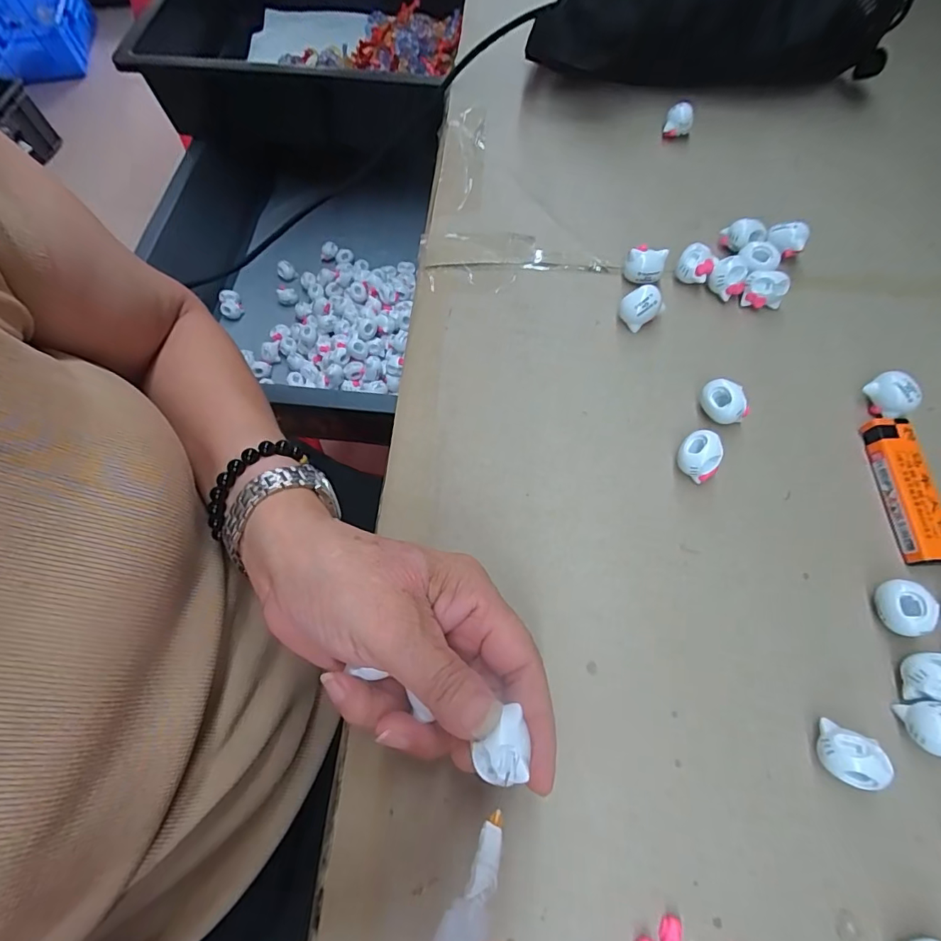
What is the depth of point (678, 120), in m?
0.370
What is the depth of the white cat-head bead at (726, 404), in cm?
27.3
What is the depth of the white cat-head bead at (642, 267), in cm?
31.4
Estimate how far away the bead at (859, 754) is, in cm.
20.8
